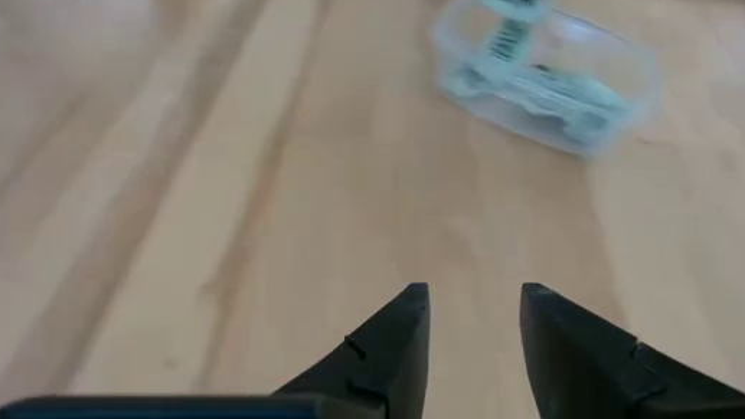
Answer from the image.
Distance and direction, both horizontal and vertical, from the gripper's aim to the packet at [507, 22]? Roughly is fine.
Right: 0.04 m; up: 0.07 m
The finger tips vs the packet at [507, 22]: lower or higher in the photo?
Lower
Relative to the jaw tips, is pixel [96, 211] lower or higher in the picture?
Higher
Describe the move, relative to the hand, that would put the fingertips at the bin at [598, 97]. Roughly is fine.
Right: 0.10 m; up: 0.03 m; forward: 0.20 m
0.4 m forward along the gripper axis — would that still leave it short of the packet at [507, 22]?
Nope
